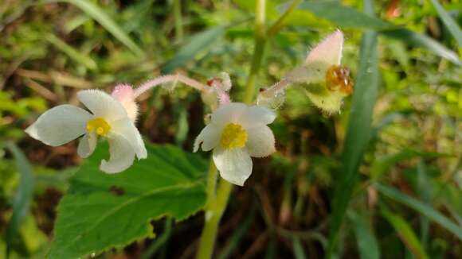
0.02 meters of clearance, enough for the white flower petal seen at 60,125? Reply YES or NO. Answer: YES
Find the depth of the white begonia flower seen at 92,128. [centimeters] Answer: 16.1
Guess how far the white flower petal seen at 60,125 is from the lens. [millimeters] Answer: 160
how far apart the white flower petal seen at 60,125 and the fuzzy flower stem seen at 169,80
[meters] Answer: 0.027
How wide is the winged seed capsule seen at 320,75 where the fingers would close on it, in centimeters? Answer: 1.3
